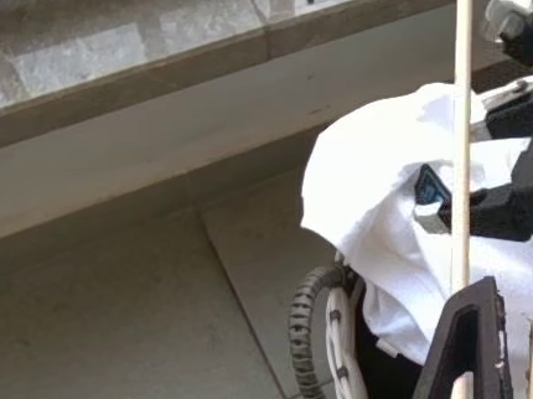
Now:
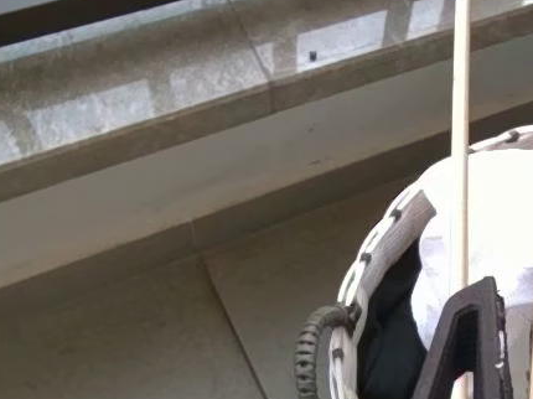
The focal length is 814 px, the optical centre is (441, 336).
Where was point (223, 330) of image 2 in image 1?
[221, 286]
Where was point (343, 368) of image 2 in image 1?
[341, 330]
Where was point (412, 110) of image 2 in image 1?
[414, 56]
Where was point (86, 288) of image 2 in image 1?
[78, 241]
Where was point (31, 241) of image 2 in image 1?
[19, 193]
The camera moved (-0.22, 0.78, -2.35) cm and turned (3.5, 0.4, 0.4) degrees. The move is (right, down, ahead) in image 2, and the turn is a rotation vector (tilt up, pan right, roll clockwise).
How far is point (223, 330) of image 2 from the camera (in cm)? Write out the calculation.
Match in image 1: (221, 286)
Lens distortion: small
Corrected for the turn = (221, 286) rotated by (-3.5, -0.4, -0.4) degrees = (215, 337)
Shift in x = 215 − 223 = -8 px, too small to triangulate
Depth by eye ≈ 90.3 cm
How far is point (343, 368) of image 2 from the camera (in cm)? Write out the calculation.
Match in image 1: (341, 330)
Lens distortion: small
Corrected for the turn = (341, 330) rotated by (-3.5, -0.4, -0.4) degrees = (335, 381)
Shift in y = 381 − 368 = 13 px
Pixels from centre = 381 − 336 = 45 px
Depth = (focal length × move down − pixels from centre × move ahead) ÷ shift = (814 × 0.78 − 45 × (-2.35)) ÷ 13 = (634.92 − (-105.75)) ÷ 13 = 740.67 ÷ 13 = 57.0 cm
